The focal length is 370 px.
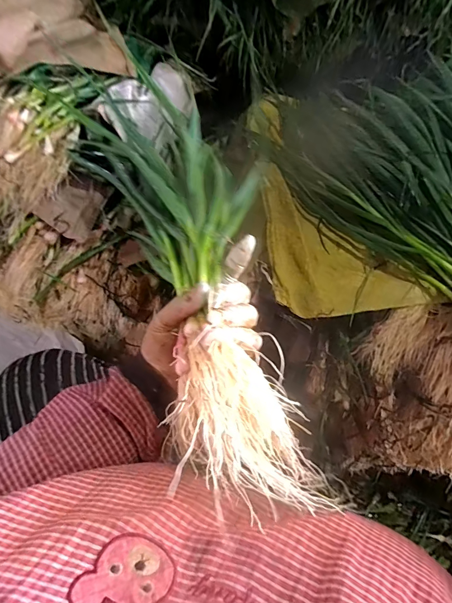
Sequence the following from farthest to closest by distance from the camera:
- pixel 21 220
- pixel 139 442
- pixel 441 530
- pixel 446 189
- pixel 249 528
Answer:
pixel 441 530, pixel 21 220, pixel 446 189, pixel 139 442, pixel 249 528

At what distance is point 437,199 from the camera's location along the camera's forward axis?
53.4cm

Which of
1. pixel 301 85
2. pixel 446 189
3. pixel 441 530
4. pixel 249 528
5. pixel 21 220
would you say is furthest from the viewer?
pixel 301 85

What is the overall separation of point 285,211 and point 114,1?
1.829 ft

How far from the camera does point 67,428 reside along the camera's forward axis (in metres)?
0.329

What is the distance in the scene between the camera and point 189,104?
78.8 centimetres

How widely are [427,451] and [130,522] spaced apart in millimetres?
511

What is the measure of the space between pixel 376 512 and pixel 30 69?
1.002 meters

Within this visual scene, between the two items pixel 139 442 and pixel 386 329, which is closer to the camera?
pixel 139 442

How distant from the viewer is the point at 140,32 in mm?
787

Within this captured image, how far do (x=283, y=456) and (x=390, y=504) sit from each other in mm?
584

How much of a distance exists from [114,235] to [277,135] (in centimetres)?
36.7

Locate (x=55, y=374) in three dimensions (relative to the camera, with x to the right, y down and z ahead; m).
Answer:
(-0.181, 0.078, 0.399)

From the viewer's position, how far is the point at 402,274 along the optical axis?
0.565 metres

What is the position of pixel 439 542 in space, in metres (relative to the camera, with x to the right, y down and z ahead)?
(0.401, 0.452, 0.702)

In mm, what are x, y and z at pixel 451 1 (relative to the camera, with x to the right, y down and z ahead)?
(407, -541, 675)

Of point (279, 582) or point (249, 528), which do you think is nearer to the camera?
point (279, 582)

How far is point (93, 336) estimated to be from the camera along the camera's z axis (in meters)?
0.783

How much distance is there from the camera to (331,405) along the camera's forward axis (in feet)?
2.032

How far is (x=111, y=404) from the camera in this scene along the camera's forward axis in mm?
330

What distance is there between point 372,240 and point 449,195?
117mm

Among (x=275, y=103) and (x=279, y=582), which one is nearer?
(x=279, y=582)

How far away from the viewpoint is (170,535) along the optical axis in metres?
0.237
